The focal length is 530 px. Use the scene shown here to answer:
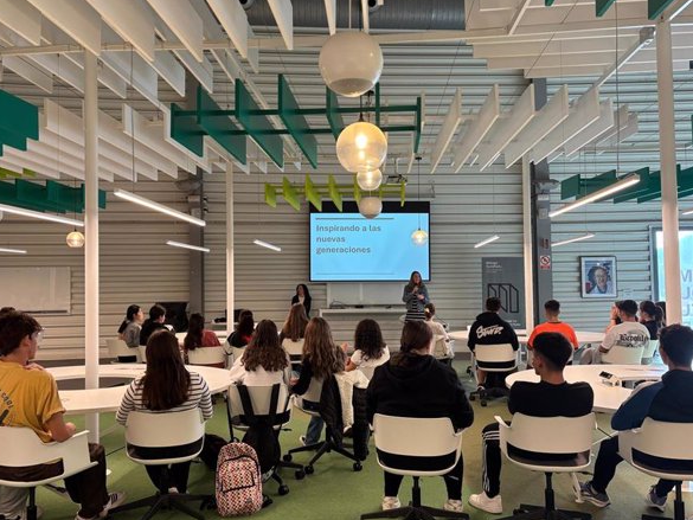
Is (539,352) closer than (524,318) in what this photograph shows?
Yes

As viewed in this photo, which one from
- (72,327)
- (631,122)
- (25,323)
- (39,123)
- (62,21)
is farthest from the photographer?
(72,327)

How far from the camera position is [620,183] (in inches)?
206

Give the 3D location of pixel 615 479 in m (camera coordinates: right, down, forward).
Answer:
(2.25, 1.84, 4.51)

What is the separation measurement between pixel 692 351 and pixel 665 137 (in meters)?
2.48

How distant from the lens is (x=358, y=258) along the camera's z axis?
12.1 metres

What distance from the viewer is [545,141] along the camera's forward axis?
8.69m

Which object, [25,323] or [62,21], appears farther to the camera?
[62,21]

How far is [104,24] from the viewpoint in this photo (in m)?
5.21

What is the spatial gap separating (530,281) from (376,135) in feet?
20.0

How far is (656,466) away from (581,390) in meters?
0.62

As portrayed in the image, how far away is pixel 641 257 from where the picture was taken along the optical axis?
12591 millimetres

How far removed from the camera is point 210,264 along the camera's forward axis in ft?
39.7

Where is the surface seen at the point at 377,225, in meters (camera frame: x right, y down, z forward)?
(0.70, -0.79, 12.24)

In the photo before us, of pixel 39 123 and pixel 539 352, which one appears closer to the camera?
pixel 539 352

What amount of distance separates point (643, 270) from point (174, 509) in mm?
12030

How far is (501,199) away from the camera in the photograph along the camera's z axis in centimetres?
1262

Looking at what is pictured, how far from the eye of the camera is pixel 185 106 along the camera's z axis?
1143cm

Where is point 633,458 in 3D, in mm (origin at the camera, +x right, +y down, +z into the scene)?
(1781, 1238, 3347)

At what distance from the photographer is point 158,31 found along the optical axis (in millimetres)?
5148

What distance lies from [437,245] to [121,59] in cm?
830

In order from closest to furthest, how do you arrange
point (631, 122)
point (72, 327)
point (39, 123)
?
point (39, 123) → point (631, 122) → point (72, 327)

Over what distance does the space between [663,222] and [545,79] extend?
7249mm
